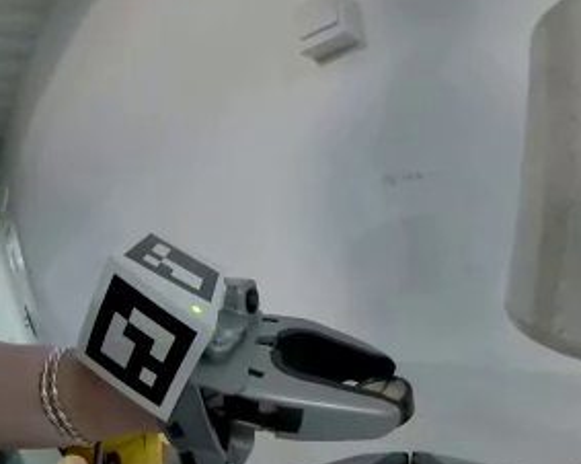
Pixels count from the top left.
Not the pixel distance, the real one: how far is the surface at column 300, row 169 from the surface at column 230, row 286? 38.8 centimeters
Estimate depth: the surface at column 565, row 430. 20.0 centimeters
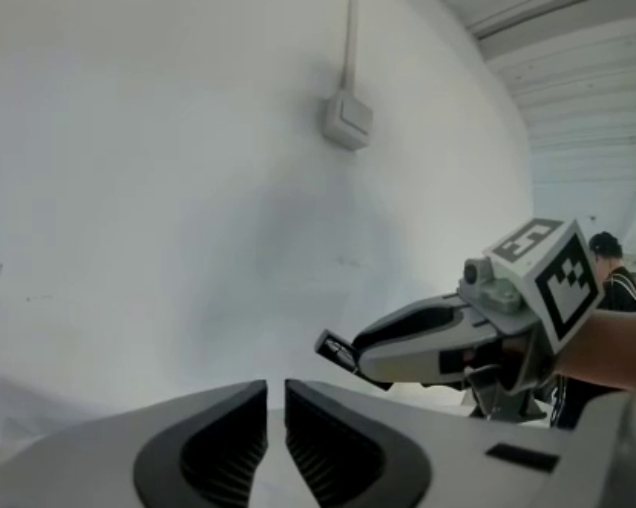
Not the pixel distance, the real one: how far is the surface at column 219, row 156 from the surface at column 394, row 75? 54.3 centimeters
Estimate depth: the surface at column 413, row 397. 65.9 centimeters
